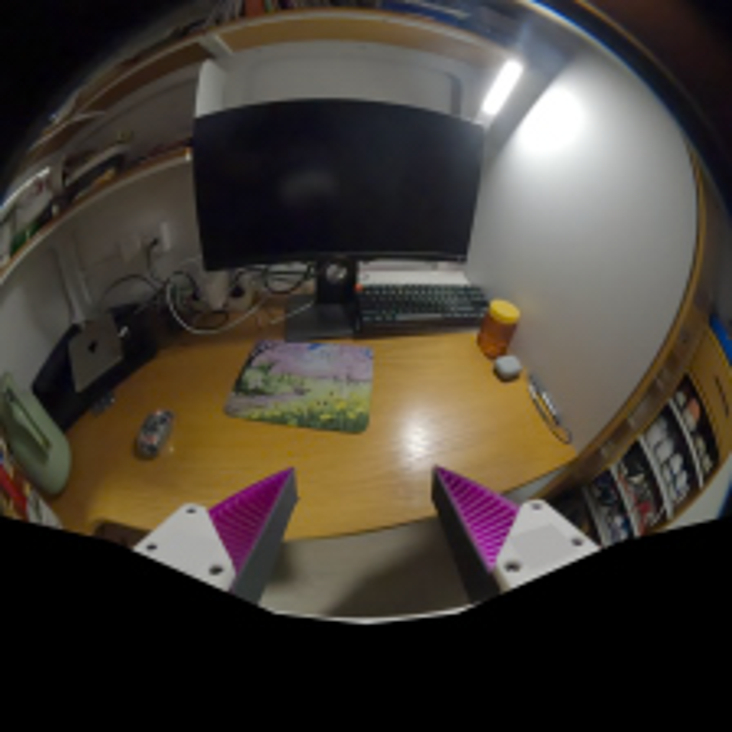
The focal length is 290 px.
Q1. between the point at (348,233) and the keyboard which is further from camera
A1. keyboard

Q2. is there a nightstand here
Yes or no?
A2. no

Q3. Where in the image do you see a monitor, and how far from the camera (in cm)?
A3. (338,181), 43.0 centimetres

